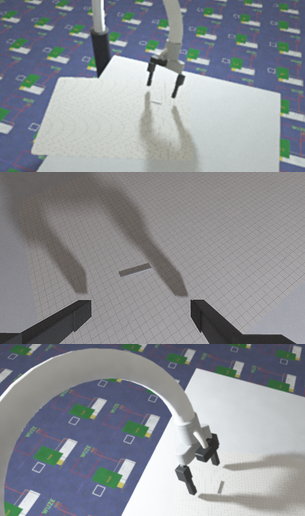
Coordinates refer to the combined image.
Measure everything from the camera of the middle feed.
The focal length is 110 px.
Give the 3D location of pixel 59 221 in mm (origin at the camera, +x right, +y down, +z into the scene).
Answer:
(-158, -62, 195)

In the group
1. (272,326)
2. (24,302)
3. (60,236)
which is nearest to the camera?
(272,326)

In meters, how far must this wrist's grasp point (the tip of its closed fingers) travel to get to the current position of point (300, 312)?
0.174

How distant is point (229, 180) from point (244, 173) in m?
0.037

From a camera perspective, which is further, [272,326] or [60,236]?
[60,236]

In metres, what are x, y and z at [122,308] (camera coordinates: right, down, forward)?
(-0.035, 0.059, 0.135)

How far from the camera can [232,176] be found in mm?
221

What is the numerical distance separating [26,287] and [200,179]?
0.331 m

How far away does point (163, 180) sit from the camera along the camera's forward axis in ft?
0.741

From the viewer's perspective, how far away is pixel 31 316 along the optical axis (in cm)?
13.6

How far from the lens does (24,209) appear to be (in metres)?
0.211

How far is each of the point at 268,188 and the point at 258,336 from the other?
0.269 m

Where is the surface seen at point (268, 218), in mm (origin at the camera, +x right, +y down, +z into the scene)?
(179, -61, 177)

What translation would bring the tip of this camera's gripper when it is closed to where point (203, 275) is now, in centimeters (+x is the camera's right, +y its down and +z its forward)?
(7.8, -2.9, 2.7)

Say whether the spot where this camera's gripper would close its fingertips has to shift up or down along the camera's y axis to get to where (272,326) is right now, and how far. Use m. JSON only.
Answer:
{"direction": "down", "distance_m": 0.020}

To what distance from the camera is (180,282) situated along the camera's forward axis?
5.66 inches

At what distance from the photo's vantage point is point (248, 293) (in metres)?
0.134

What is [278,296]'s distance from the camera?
0.132 m

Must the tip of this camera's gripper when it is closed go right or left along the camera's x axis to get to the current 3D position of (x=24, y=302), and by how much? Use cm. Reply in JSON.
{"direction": "left", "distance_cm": 14.8}

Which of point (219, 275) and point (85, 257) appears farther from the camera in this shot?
point (85, 257)

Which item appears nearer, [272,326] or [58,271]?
[272,326]

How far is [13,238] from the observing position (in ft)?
0.609

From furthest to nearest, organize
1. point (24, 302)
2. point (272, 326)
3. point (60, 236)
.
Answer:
point (60, 236) > point (24, 302) > point (272, 326)

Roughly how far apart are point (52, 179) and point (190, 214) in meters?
0.300

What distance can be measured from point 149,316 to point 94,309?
67mm

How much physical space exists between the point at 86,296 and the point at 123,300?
0.048 m

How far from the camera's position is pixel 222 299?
133 mm
